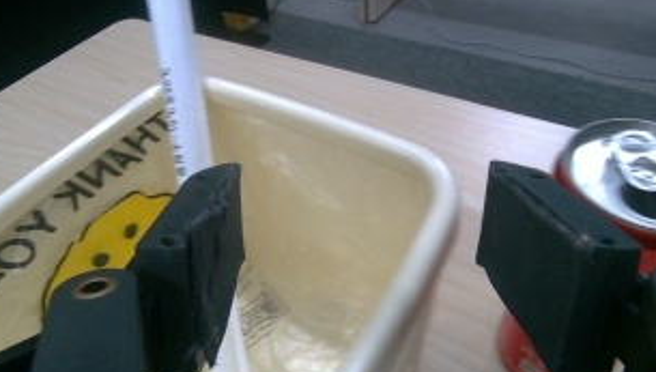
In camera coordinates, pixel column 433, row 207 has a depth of 154 mm.
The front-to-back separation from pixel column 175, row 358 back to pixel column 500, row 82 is 1392 mm.
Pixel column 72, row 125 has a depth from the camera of 452 mm.
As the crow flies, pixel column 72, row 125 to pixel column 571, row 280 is 483 mm.
